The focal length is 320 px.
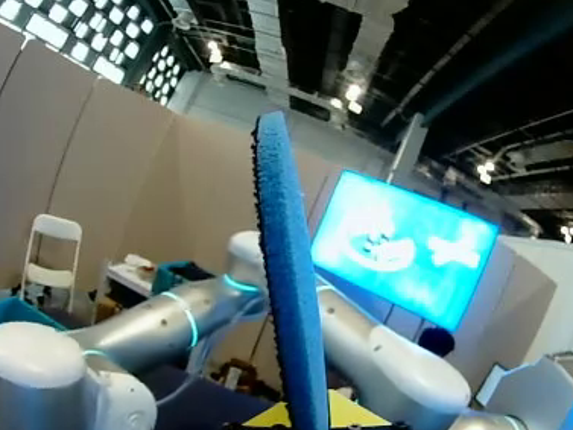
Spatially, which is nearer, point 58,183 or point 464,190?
point 58,183

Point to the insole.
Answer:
[291, 307]

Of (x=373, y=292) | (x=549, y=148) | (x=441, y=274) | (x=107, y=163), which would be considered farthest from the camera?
(x=549, y=148)

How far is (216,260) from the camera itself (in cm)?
250.0

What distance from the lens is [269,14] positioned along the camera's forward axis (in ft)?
16.508

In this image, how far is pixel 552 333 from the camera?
195.3cm

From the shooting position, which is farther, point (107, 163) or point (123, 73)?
point (123, 73)

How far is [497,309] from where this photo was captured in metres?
2.026

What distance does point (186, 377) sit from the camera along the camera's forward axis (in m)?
0.980

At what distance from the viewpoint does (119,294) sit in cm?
182.6

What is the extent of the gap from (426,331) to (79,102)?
2926 mm

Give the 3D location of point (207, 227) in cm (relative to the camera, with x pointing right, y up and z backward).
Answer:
(-63.5, -8.5, -253.7)

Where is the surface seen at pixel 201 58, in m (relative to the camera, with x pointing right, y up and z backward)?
(-2.421, 4.428, -8.038)

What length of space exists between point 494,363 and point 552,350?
24.17 inches

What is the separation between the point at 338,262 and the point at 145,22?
7627mm

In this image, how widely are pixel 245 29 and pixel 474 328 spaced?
7.088 metres

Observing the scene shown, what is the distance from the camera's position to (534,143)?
524.4cm

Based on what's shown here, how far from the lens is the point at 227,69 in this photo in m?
7.995
